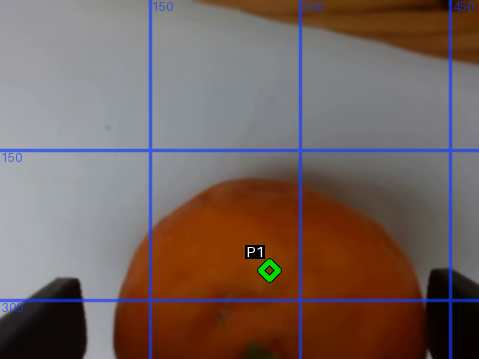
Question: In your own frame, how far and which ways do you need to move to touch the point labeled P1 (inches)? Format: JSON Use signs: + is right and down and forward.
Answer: {"right_in": 0.0, "down_in": -1.1, "forward_in": -1.1}

